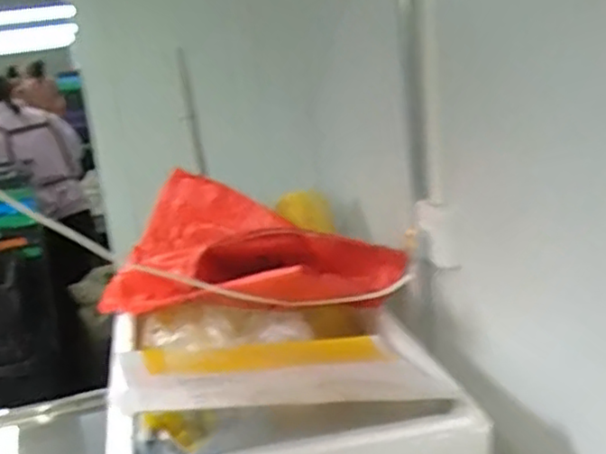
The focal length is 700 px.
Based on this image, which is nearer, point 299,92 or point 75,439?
point 75,439

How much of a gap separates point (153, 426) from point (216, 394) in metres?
0.12

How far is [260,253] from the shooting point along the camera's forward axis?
1097 mm

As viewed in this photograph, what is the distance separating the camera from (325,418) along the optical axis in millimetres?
793

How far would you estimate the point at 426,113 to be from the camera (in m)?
0.98

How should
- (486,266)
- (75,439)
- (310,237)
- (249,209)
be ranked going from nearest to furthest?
(486,266)
(310,237)
(249,209)
(75,439)

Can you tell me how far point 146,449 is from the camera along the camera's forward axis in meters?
0.80

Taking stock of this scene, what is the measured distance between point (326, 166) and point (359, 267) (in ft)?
2.01

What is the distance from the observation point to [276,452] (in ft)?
2.54

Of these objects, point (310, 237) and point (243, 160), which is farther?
point (243, 160)

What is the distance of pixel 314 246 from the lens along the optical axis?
1.10m

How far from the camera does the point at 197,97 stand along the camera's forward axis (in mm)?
1396

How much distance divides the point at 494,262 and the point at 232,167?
748mm

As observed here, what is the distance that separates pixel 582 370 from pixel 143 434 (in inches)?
21.03

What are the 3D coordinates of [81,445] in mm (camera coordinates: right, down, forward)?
(-443, 438, 1363)

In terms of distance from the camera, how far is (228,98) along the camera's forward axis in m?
1.49

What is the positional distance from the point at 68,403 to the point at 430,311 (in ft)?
2.74

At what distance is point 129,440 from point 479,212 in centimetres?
55.0

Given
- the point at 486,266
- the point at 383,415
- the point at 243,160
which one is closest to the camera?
the point at 383,415

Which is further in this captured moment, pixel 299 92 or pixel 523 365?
pixel 299 92

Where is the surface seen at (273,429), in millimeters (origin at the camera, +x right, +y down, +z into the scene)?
(-33, 227, 779)

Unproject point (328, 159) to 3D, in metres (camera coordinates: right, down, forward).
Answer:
(0.062, -0.164, 1.705)

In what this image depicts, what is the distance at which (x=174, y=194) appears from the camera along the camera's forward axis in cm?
124.1
